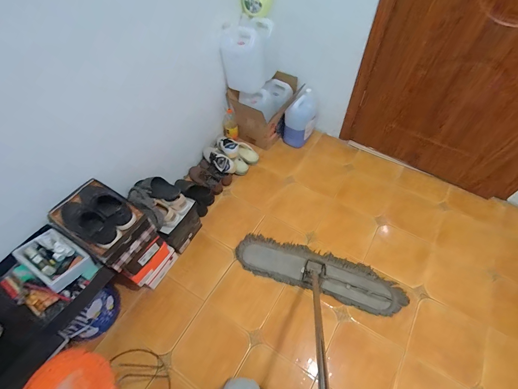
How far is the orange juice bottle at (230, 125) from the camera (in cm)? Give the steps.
Opposite edges: (229, 108), (232, 139)
Real size: about 21.6 cm
Apparent size = sqrt((232 - 229)^2 + (139 - 108)^2) = 31 px
Focal length: about 270 px
Distance = focal length * real size / apparent size = 270 * 21.6 / 31 = 188.1 cm
